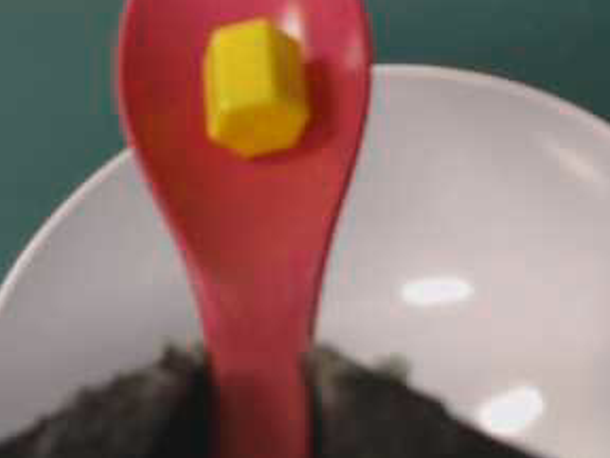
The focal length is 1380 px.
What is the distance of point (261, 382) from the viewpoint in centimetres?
16.4

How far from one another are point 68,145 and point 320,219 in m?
0.23

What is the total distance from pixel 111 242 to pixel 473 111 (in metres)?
0.09

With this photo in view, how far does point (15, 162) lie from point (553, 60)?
0.502 ft

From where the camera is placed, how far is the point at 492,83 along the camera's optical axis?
1.017 feet

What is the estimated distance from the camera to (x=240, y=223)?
17.4 cm

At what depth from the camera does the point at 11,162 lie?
0.39m

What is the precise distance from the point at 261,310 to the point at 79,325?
14.6 cm

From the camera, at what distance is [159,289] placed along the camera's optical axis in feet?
1.05

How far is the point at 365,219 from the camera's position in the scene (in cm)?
33.0

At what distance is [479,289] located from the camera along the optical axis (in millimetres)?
325

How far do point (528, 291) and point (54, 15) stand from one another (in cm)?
18.2

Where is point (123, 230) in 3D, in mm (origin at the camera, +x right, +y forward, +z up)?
(-42, 317, 0)

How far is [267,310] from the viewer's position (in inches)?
6.62

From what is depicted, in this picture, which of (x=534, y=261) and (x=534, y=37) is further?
(x=534, y=37)

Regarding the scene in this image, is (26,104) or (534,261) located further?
(26,104)

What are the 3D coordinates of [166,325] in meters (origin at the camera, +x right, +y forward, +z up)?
(-0.032, 0.319, -0.022)

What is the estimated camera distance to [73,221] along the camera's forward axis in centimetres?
31.0

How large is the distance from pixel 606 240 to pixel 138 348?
10.8cm

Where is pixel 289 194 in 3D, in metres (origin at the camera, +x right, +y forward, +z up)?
(-0.002, 0.174, 0.004)
